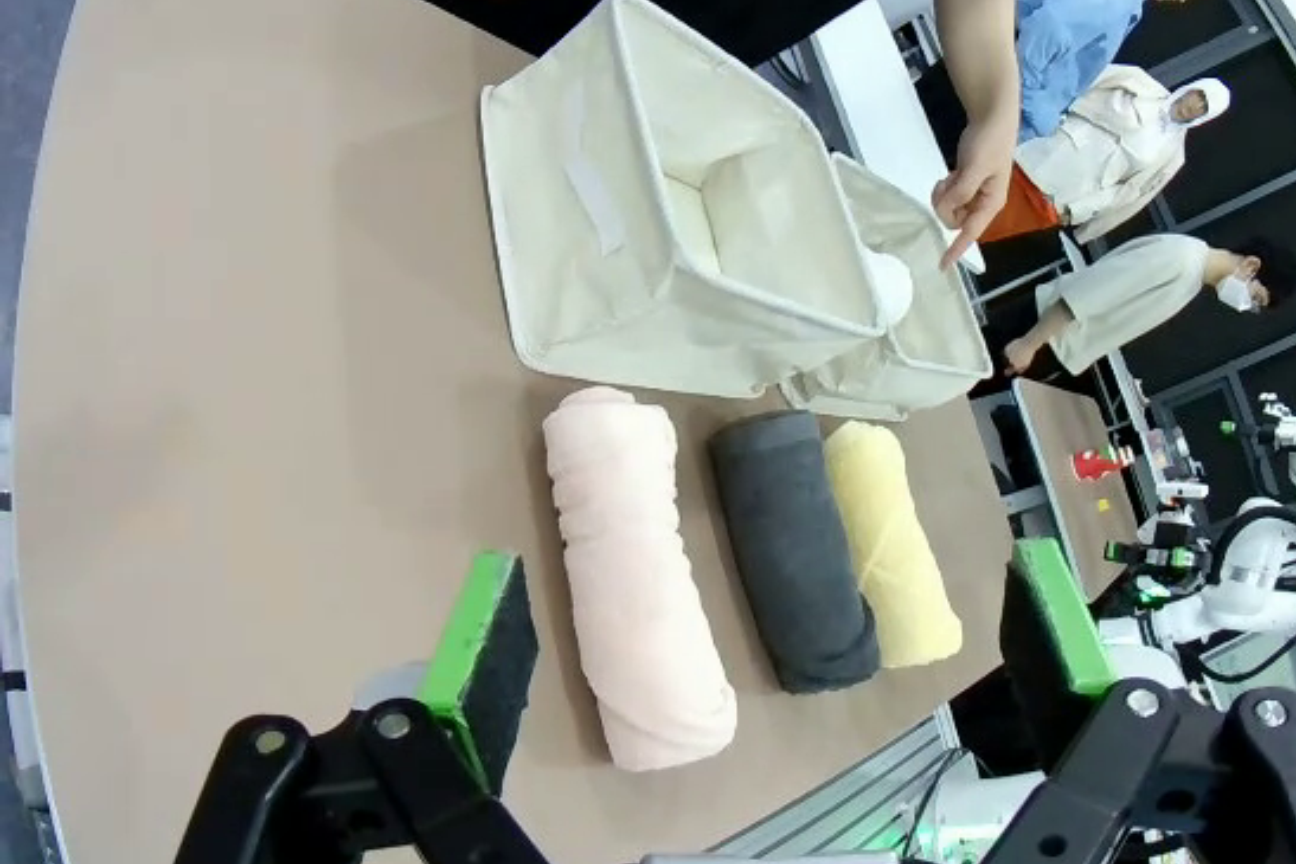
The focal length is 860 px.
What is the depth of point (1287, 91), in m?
3.616
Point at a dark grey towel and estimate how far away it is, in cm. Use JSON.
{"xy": [813, 614], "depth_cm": 56.6}
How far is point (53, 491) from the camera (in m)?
0.250
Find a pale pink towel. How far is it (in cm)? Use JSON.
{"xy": [655, 673], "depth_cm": 41.4}
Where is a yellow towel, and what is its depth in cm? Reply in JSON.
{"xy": [896, 571], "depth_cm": 70.7}
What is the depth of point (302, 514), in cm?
34.9
